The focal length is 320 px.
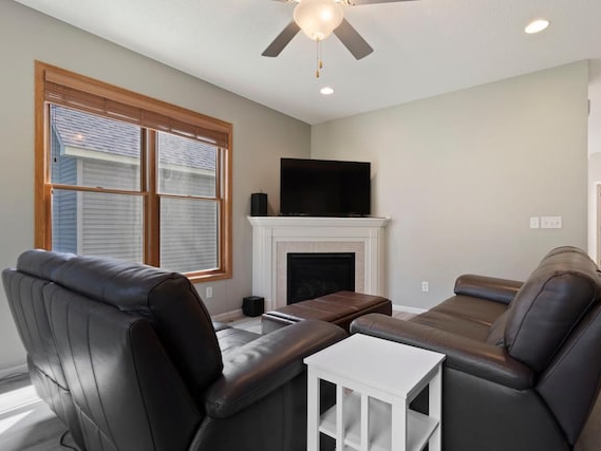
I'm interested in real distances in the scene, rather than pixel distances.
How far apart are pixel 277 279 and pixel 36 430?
2.53 m

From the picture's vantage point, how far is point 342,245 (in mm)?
4054

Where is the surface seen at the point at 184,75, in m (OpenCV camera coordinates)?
(-1.21, -1.56, 3.33)

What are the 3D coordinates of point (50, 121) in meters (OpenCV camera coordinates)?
(-1.97, -0.82, 2.51)

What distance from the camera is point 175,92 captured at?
3.26m

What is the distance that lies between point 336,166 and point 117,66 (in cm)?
261

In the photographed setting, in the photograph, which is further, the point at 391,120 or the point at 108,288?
the point at 391,120

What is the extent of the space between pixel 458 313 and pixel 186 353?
1902 mm

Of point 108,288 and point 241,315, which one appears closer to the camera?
point 108,288

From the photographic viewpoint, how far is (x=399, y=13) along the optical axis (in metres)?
2.31

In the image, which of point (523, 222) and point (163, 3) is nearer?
point (163, 3)

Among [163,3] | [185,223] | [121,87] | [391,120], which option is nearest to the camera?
[163,3]

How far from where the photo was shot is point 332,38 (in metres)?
2.65

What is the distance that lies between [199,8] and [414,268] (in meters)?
3.47

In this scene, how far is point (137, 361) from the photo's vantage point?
880 mm

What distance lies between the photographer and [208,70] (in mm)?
3242

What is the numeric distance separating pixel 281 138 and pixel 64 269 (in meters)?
3.59

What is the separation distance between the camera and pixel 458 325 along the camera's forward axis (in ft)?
6.46

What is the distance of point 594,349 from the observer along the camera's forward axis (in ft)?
3.54

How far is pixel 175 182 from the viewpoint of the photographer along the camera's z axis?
3440 millimetres

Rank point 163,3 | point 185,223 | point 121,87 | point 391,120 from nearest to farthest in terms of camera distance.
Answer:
point 163,3, point 121,87, point 185,223, point 391,120

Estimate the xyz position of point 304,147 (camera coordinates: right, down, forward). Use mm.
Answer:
(64, -1201, 4902)

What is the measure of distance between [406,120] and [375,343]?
3.42 meters
